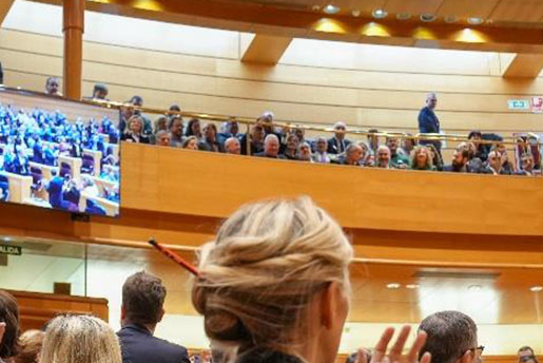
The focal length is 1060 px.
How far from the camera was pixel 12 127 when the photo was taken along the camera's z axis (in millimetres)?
10158

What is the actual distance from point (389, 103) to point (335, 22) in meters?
2.39

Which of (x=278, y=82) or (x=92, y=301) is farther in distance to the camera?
(x=278, y=82)

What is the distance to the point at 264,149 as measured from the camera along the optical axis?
12.6 m

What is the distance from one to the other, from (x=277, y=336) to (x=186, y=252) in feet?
33.3

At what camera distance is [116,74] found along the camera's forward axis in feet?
50.9

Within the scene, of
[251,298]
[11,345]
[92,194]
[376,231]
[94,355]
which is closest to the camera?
[251,298]

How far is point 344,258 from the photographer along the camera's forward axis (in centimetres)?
154

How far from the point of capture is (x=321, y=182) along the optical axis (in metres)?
12.5

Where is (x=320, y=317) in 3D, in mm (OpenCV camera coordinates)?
(70, 196, 1526)

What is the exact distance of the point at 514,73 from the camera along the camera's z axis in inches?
682

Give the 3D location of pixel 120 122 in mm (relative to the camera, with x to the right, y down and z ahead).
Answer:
(-1547, -593, 11064)

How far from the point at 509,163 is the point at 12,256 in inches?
262

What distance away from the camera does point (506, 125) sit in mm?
17115

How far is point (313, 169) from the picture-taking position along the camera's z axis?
41.2ft

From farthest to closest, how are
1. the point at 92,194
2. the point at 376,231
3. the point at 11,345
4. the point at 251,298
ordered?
the point at 376,231 → the point at 92,194 → the point at 11,345 → the point at 251,298

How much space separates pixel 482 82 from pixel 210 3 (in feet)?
17.1

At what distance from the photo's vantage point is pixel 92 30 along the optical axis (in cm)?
1558

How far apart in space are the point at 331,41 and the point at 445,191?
165 inches

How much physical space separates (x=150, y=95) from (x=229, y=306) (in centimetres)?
1425

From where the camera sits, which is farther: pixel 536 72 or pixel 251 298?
pixel 536 72

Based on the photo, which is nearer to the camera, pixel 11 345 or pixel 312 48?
pixel 11 345

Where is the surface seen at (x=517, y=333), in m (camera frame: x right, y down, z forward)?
(3.29, 2.04, 14.07)
